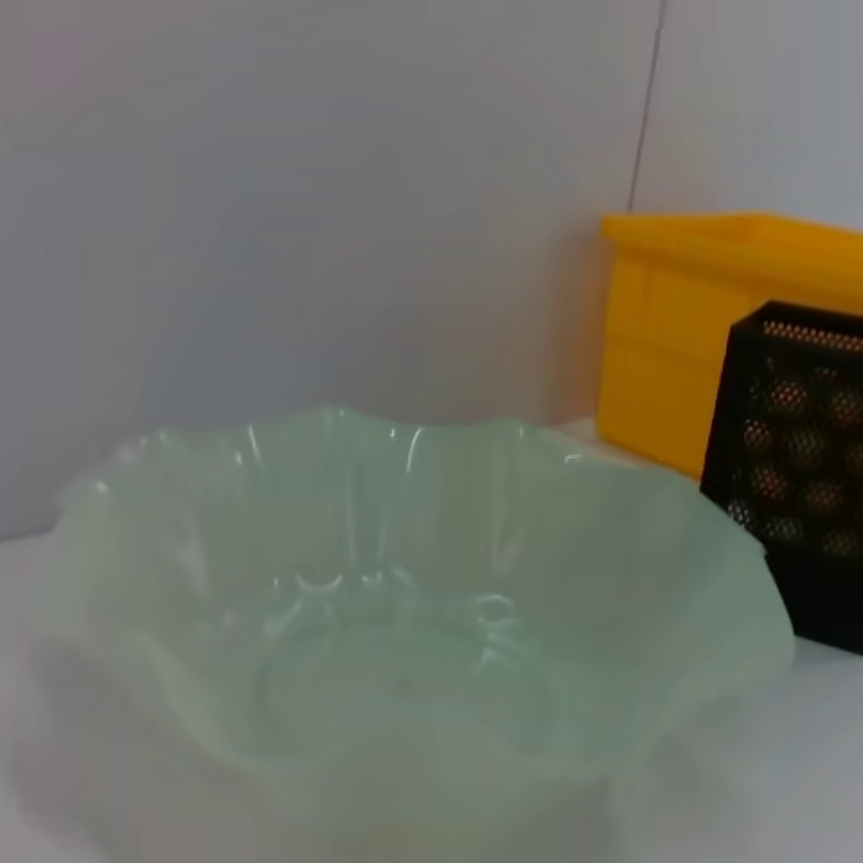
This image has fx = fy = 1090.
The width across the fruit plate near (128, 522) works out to 21 cm.
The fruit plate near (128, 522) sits 34 cm from the camera.
